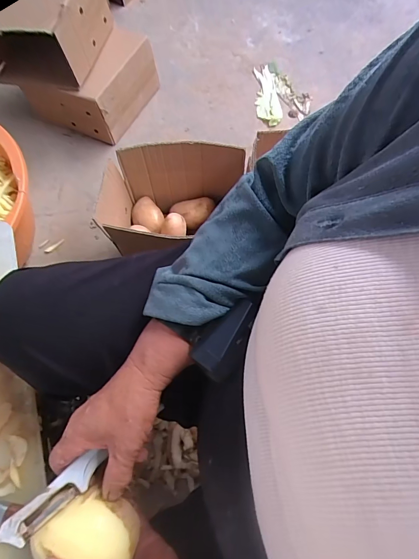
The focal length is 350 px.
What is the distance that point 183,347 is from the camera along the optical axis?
305 mm

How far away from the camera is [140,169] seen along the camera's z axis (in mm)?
714

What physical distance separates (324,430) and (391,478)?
2.9cm

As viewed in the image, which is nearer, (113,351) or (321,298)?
(321,298)

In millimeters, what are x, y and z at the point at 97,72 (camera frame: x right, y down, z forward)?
(-282, -520, 874)

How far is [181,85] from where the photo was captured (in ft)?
3.497

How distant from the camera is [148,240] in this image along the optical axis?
0.601 meters

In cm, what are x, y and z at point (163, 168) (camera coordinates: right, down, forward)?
(-9.5, -22.9, 71.6)

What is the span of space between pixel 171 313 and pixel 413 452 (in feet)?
0.667

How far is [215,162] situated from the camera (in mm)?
693

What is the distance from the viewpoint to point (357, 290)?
15.6cm

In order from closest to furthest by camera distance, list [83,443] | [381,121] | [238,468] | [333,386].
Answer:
[333,386], [381,121], [238,468], [83,443]

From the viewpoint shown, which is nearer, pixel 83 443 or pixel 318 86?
pixel 83 443

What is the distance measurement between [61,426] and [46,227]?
0.540 meters

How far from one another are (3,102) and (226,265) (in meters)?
1.119

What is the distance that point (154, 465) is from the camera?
26.60 inches

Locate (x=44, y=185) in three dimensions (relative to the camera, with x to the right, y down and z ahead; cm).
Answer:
(-44.3, -25.2, 93.0)

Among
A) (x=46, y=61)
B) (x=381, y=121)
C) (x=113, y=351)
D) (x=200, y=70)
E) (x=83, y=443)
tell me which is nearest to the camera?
(x=381, y=121)

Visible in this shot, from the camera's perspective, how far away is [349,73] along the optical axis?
3.728 feet

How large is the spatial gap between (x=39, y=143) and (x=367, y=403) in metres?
1.126

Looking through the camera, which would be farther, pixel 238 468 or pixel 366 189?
pixel 238 468

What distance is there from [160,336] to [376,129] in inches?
8.73

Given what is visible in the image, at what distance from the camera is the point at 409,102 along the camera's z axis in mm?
182
